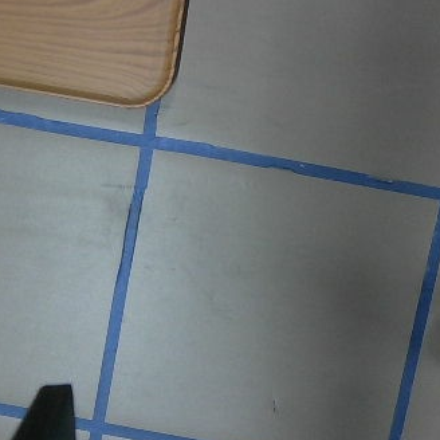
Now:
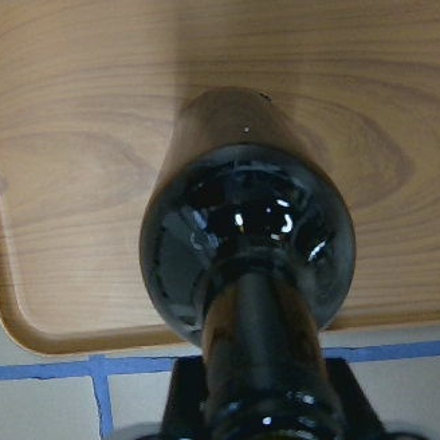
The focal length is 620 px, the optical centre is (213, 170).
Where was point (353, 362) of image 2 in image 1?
[38, 129]
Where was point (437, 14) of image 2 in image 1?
out of view
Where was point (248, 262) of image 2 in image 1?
out of view
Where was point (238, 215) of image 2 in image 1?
out of view
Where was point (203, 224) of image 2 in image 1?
out of view
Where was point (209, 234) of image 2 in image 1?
out of view
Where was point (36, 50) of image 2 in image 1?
out of view
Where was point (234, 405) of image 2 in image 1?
moved
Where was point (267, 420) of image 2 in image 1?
moved
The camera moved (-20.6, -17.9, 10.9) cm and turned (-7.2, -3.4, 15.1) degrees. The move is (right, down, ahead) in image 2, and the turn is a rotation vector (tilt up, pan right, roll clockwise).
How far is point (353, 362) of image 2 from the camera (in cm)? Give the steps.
Same point in image 1: (38, 129)
Lens distortion: small
With the camera's turn undone = (38, 129) rotated by (7.2, 3.4, -15.1) degrees = (60, 94)
Shift in x = 60 - 353 = -293 px
Pixels from centre = 60 - 213 = -153 px
Depth = (focal length × move right - pixels from centre × move ahead) / shift = (620 × (-20.6) - (-153) × 10.9) / (-293) = (-12772 - (-1667.7)) / (-293) = -11104.3 / (-293) = 37.9 cm
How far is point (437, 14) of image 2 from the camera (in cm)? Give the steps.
Same point in image 1: out of view, so can't triangulate
Depth by eye ≈ 33.6 cm
